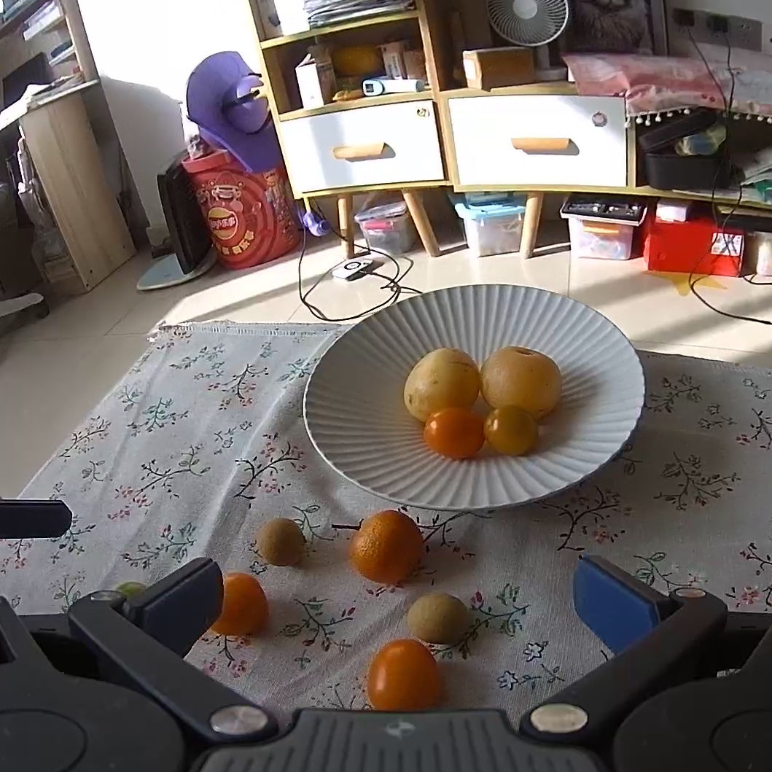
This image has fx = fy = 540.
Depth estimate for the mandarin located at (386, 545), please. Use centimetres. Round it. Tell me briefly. Roughly 26 cm from the viewpoint.
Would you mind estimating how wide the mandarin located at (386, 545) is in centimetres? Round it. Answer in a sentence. My estimate is 4 cm.
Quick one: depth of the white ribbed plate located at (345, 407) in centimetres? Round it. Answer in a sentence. The camera is 34 cm from the white ribbed plate located at (345, 407).
